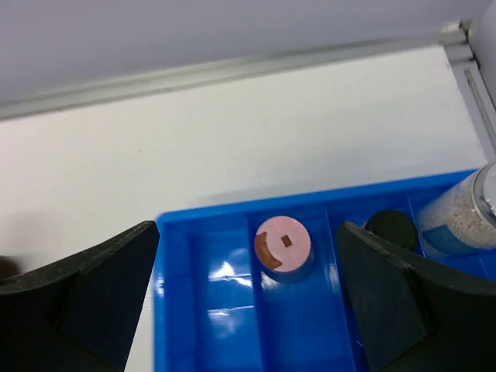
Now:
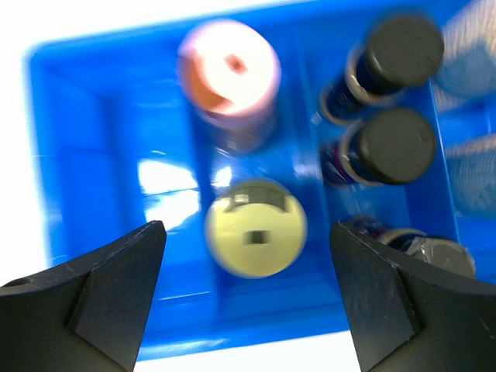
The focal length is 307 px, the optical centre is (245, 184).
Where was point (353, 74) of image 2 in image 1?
hidden
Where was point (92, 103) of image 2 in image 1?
[187, 242]
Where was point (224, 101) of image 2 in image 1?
[278, 262]
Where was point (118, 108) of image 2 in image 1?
[202, 243]
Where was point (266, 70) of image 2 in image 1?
[304, 245]
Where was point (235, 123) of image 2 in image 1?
[285, 273]
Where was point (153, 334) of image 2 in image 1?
out of view
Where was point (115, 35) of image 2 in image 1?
[213, 211]
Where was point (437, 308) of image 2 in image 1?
on the gripper
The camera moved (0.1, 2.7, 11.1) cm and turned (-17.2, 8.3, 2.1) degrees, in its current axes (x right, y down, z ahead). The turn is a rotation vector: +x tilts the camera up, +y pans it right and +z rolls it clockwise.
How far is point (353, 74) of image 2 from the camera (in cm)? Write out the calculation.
In image 1: hidden, so can't triangulate
Depth ≈ 17.5 cm
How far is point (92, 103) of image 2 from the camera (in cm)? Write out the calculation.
In image 1: (187, 242)
Lens distortion: small
Corrected for the turn = (187, 242) rotated by (17.2, -8.3, -2.1) degrees = (141, 152)
Parallax in x = 141 - 92 = 49 px
Pixels from centre = 141 - 245 = -104 px
Depth = (focal length * move right - pixels from centre * move ahead) / parallax = (307 * 0.1 - (-104) * 11.1) / 49 = (30.7 - (-1154.4)) / 49 = 1185.1 / 49 = 24.2 cm
